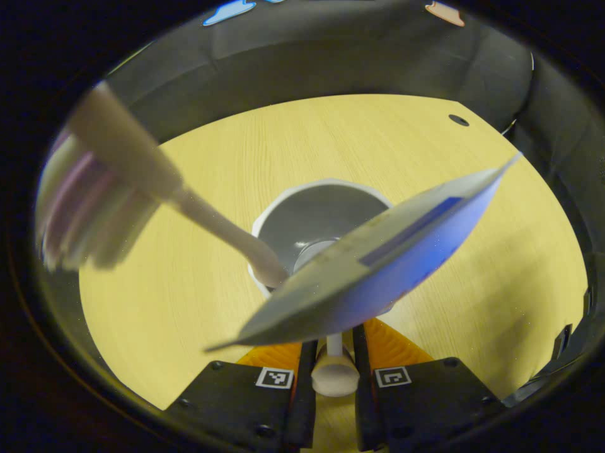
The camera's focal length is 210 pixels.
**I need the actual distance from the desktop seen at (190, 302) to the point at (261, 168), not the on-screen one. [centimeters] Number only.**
23.1

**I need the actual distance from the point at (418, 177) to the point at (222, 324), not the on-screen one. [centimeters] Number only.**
33.2

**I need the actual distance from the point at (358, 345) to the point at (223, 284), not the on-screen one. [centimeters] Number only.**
17.4

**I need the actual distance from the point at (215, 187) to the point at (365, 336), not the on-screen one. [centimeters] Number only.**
28.9

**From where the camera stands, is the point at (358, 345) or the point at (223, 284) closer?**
point at (358, 345)

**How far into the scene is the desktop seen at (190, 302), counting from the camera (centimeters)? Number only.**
20.6

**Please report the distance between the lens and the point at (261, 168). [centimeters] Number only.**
28.7

